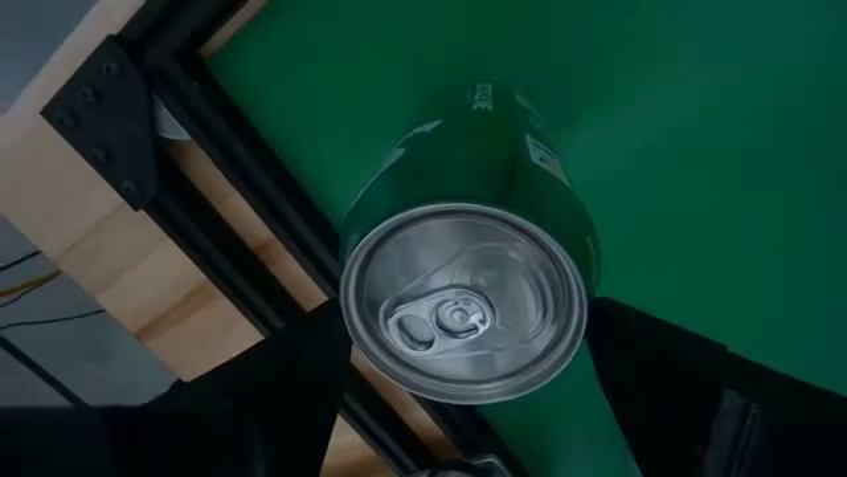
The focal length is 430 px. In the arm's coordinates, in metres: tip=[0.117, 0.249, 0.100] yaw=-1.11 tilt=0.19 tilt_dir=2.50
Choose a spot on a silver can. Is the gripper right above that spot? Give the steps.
Silver can: pixel (466, 300)
Spot straight below the gripper: (466, 317)
Error right in the picture ≈ 0.000 m
Error up in the picture ≈ 0.014 m
Picture right, in the arm's axes = (cos(yaw), sin(yaw)) = (cos(-1.11), sin(-1.11)) = (0.445, -0.896)
Picture up, in the arm's axes = (-sin(yaw), cos(yaw)) = (0.896, 0.445)
Move = error right × picture right + error up × picture up = 0.000 × (0.445, -0.896) + 0.014 × (0.896, 0.445) = (0.013, 0.006) m
New position = tip + move = (0.117, 0.249) + (0.013, 0.006) = (0.130, 0.255) m
Length of the move = √(0.013² + 0.006²) = 0.014 m
Lined up (within 0.02 m)? 0.014 < 0.02, so yes
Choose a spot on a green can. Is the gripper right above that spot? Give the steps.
Green can: pixel (471, 249)
Spot straight below the gripper: (466, 317)
Error right in the picture ≈ 0.001 m
Error up in the picture ≈ 0.025 m
Picture right, in the arm's axes = (cos(yaw), sin(yaw)) = (cos(-1.11), sin(-1.11)) = (0.445, -0.896)
Picture up, in the arm's axes = (-sin(yaw), cos(yaw)) = (0.896, 0.445)
Move = error right × picture right + error up × picture up = 0.001 × (0.445, -0.896) + 0.025 × (0.896, 0.445) = (0.023, 0.010) m
New position = tip + move = (0.117, 0.249) + (0.023, 0.010) = (0.140, 0.259) m
Length of the move = √(0.023² + 0.010²) = 0.025 m
Lined up (within 0.02 m)? 0.025 ≥ 0.02, so no
